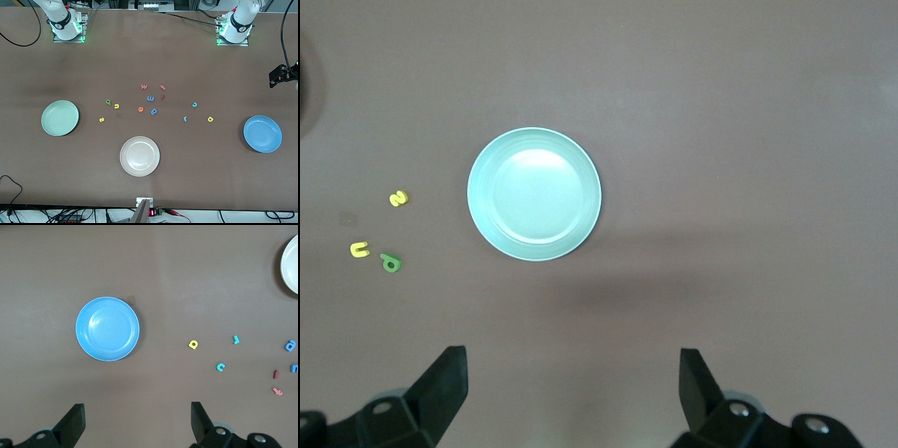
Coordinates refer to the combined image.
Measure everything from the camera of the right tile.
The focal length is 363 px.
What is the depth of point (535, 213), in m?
0.560
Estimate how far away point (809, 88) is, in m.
0.525
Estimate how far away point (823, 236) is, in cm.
55.6
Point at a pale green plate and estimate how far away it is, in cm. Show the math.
Position in the image: (535, 193)
Endpoints: (467, 194), (602, 194)
Apparent size = 602 - 467 = 135 px
Real size ~ 20.1 cm
Distance = focal length * real size / apparent size = 363 * 20.1 / 135 = 54.0 cm
